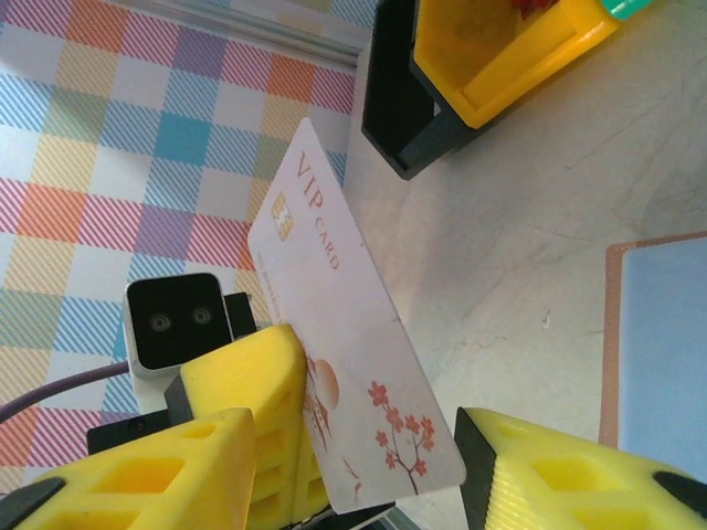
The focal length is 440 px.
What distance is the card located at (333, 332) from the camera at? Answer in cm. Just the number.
10.2

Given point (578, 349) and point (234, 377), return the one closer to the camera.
point (234, 377)

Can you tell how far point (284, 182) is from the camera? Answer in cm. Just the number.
11.7

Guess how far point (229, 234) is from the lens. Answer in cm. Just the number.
78.6

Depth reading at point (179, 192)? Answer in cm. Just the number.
76.9

